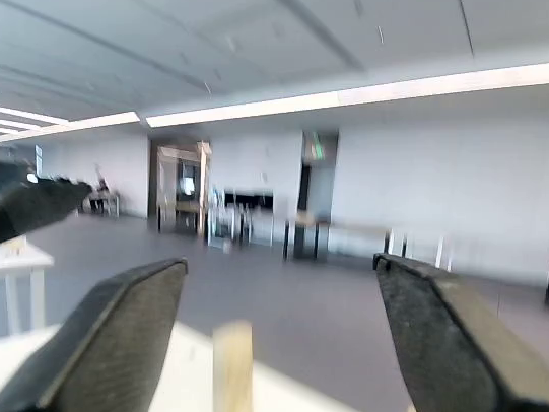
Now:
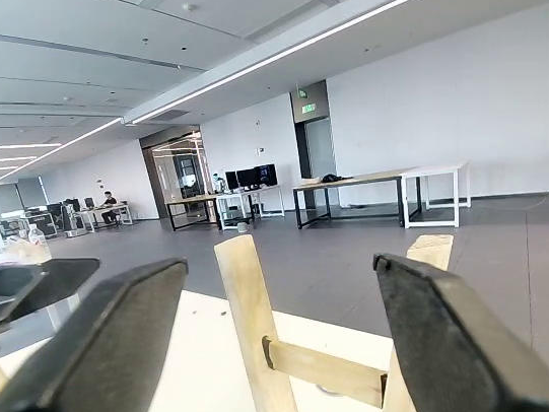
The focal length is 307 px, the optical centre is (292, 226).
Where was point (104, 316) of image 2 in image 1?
on the gripper
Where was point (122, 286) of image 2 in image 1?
on the gripper
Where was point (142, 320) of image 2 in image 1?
on the gripper
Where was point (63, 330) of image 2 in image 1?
on the gripper
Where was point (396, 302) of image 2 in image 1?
on the gripper
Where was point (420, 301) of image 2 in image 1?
on the gripper
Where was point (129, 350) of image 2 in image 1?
on the gripper
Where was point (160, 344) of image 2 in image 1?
on the gripper
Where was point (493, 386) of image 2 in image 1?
on the gripper
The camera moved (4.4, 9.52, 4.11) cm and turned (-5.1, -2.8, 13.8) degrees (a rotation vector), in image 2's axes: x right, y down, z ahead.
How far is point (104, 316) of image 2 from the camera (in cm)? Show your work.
Same point in image 1: it moves with the camera, so can't triangulate
Depth by eye ~ 6.3 cm
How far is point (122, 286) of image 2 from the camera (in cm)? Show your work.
Same point in image 1: it moves with the camera, so can't triangulate
Depth by eye ~ 7.0 cm
